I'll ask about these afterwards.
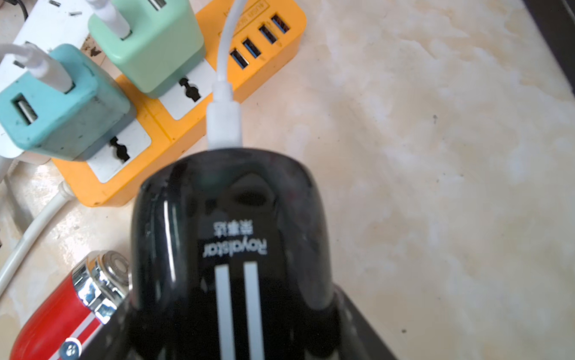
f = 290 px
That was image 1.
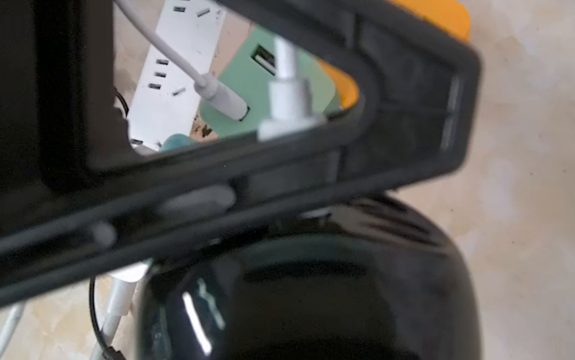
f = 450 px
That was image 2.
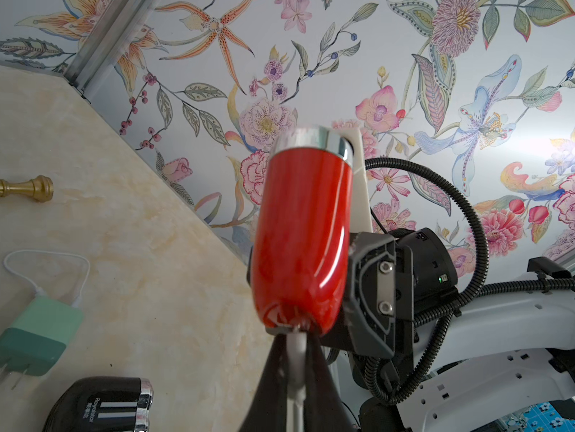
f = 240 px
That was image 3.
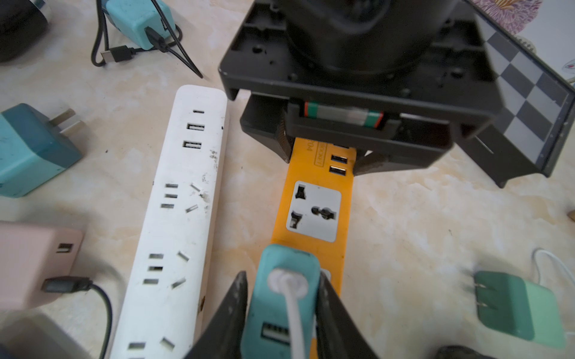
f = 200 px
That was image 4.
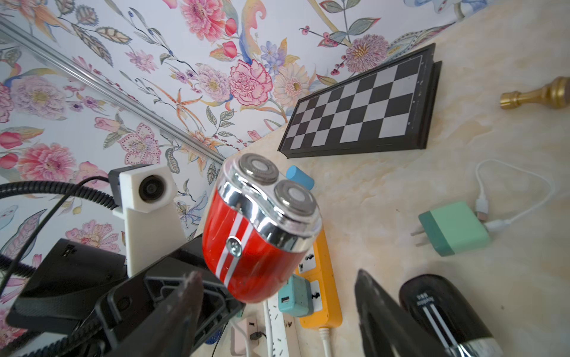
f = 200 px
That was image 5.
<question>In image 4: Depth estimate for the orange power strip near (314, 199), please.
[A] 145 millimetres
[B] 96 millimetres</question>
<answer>A</answer>
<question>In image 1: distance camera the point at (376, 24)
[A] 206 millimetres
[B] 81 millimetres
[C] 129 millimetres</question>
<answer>A</answer>
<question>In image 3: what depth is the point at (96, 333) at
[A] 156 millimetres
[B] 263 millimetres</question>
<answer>B</answer>
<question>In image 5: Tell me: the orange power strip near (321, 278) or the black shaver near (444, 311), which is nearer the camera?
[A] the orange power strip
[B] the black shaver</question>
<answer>B</answer>
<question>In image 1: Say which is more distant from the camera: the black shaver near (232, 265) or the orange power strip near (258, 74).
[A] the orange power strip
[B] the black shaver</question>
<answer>A</answer>
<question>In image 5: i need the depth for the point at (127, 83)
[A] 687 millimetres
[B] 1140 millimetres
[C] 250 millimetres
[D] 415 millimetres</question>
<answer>A</answer>
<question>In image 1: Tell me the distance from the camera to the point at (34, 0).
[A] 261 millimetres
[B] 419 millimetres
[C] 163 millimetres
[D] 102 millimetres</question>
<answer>C</answer>
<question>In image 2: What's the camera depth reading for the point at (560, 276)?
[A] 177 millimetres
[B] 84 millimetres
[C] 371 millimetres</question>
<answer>A</answer>
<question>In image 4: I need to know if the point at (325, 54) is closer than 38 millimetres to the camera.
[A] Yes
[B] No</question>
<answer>B</answer>
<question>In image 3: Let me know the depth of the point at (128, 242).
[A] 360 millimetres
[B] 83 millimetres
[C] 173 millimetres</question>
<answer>A</answer>
